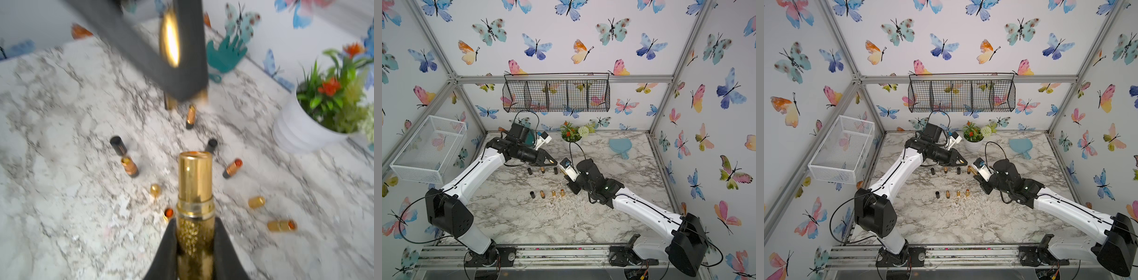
**Question:** Of the two, point (x=309, y=219) and the lipstick at (x=194, y=184), which is closest to the camera?
**Answer:** The lipstick at (x=194, y=184) is nearer the lens.

**Question:** Say the depth of point (x=28, y=235). Answer in millimeters.
**Answer:** I'd say 249 mm.

**Question:** Depth to point (x=243, y=128), please. Answer in millimeters.
**Answer:** About 388 mm from the camera.

**Question:** Now determine: point (x=325, y=222) or point (x=207, y=245), which is farther from the camera?
**Answer:** Point (x=325, y=222) is deeper.

**Question:** From the camera, how far is point (x=332, y=47) in millimeters?
**Answer:** Maybe 379 mm.

**Question:** What's the depth of point (x=297, y=186) in this frame in millimeters?
**Answer:** That's 331 mm.

